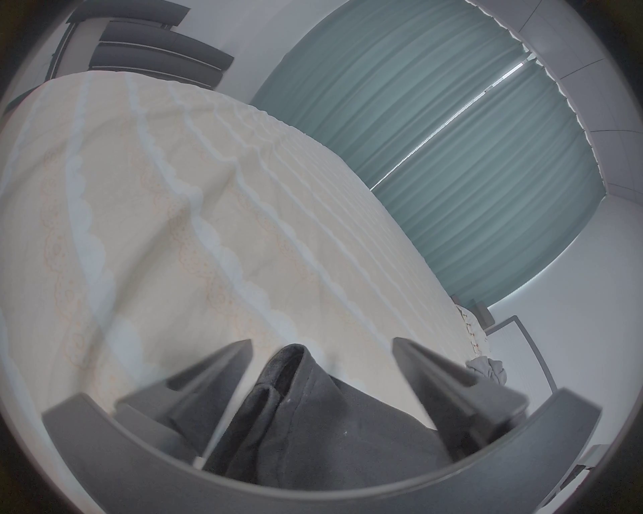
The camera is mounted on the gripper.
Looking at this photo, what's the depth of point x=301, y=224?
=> 20.7 centimetres.
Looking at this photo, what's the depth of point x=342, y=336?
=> 14.9 centimetres.
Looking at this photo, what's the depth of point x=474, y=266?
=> 127.2 centimetres.
